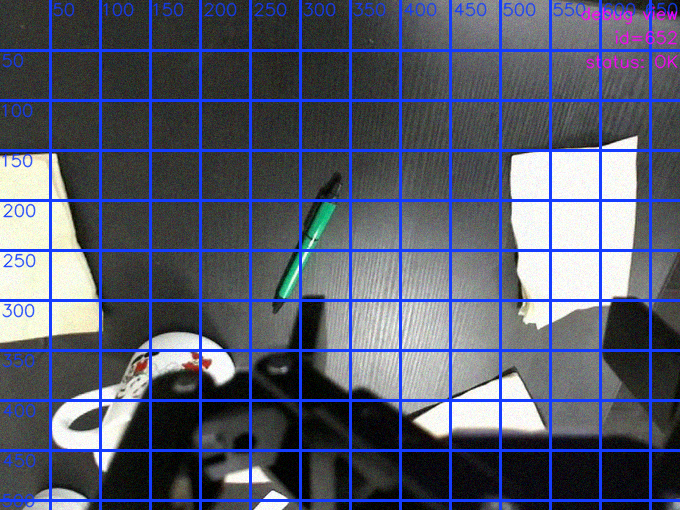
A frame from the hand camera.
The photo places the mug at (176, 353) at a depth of 47 cm.
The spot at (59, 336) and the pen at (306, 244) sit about 25 cm from each other.
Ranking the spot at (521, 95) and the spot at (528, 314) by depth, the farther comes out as the spot at (528, 314).
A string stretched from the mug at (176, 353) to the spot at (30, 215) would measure 16 cm.
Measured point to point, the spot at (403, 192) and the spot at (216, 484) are 35 cm apart.
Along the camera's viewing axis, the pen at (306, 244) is 45 cm out.
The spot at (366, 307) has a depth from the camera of 49 cm.
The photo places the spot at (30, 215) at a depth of 44 cm.
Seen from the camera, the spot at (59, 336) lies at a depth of 50 cm.
